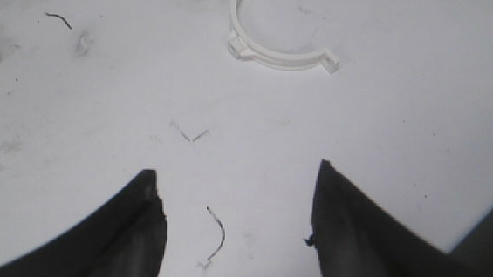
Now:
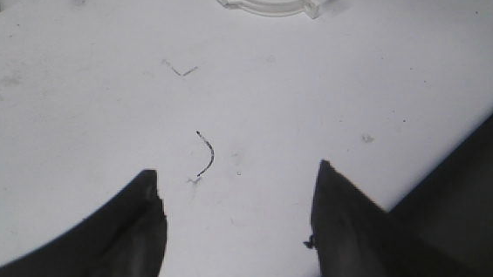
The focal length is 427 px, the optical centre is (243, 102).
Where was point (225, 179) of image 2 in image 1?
[237, 265]
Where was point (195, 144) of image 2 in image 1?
[205, 222]
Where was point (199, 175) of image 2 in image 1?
[209, 259]
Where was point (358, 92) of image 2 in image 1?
[377, 163]
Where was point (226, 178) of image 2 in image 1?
[238, 264]
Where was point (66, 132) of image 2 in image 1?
[70, 209]
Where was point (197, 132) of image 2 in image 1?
[207, 208]
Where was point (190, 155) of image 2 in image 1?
[200, 237]
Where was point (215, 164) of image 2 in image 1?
[226, 245]
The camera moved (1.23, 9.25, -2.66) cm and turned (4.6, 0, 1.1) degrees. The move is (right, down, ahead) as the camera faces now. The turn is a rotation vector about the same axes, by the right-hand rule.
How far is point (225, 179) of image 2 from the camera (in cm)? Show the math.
Match in image 1: (237, 265)
Lens distortion: small
Corrected for the turn = (237, 265) rotated by (-4.6, 0, -1.1) degrees = (240, 306)
Disparity in y = 306 - 179 = 127 px
Pixels from centre = 306 - 102 = 204 px
Depth = (focal length · move down - pixels from centre · move ahead) / disparity = (427 · 9.25 - 204 · (-2.66)) / 127 = (3949.75 - (-542.64)) / 127 = 4492.39 / 127 = 35.4 cm
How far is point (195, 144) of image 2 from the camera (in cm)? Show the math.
Match in image 1: (205, 222)
Lens distortion: small
Corrected for the turn = (205, 222) rotated by (-4.6, 0, -1.1) degrees = (207, 261)
Disparity in y = 261 - 144 = 117 px
Pixels from centre = 261 - 102 = 159 px
Depth = (focal length · move down - pixels from centre · move ahead) / disparity = (427 · 9.25 - 159 · (-2.66)) / 117 = (3949.75 - (-422.94)) / 117 = 4372.69 / 117 = 37.4 cm
